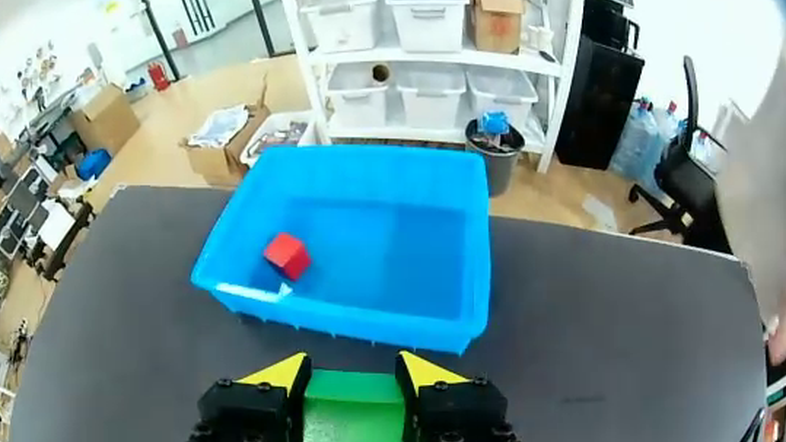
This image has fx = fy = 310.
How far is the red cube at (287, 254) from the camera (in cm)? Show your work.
True size ≈ 3.8 cm
Endpoints: (273, 241), (303, 269)
Size in the image = sqrt((303 - 273)^2 + (269 - 241)^2) = 41 px
Distance = focal length * true size / size in the image = 310 * 3.8 / 41 = 28.7 cm
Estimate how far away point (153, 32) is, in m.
2.431
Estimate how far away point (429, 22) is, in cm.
86.6
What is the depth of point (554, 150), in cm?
137.3
